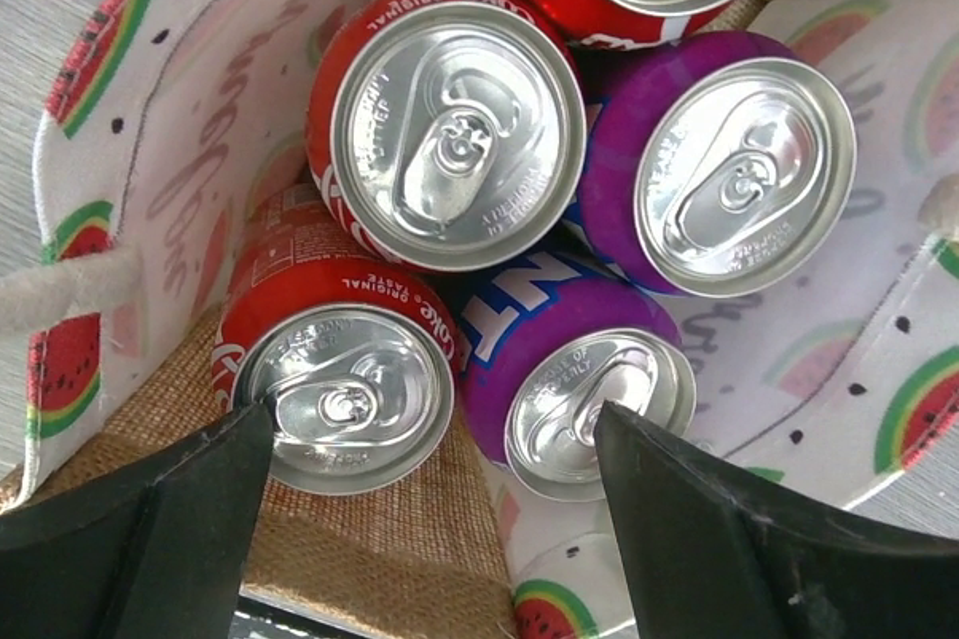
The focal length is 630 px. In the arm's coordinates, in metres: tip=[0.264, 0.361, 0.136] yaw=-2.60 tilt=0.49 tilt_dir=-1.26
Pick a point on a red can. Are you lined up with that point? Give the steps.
Red can: at (344, 384)
Spot straight below the gripper: (431, 415)
Error right in the image ≈ -0.019 m
Error up in the image ≈ 0.010 m
Image right, in the arm's axes = (cos(yaw), sin(yaw)) = (cos(-2.60), sin(-2.60)) = (-0.857, -0.516)
Image up, in the arm's axes = (-sin(yaw), cos(yaw)) = (0.516, -0.857)
Move = error right × image right + error up × image up = -0.019 × (-0.857, -0.516) + 0.010 × (0.516, -0.857) = (0.021, 0.001) m
Goal = tip + move = (0.264, 0.361) + (0.021, 0.001) = (0.285, 0.362) m
Length of the move = √(0.021² + 0.001²) = 0.021 m
Lined up (within 0.02 m)? 0.021 ≥ 0.02, so no
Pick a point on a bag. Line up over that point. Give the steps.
Bag: at (370, 569)
Spot straight below the gripper: (431, 415)
Error right in the image ≈ -0.016 m
Error up in the image ≈ -0.036 m
Image right, in the arm's axes = (cos(yaw), sin(yaw)) = (cos(-2.60), sin(-2.60)) = (-0.857, -0.516)
Image up, in the arm's axes = (-sin(yaw), cos(yaw)) = (0.516, -0.857)
Move = error right × image right + error up × image up = -0.016 × (-0.857, -0.516) + (-0.036) × (0.516, -0.857) = (-0.005, 0.039) m
Goal = tip + move = (0.264, 0.361) + (-0.005, 0.039) = (0.259, 0.400) m
Length of the move = √((-0.005)² + 0.039²) = 0.039 m
Lined up already (within 0.02 m)? 0.039 ≥ 0.02, so no
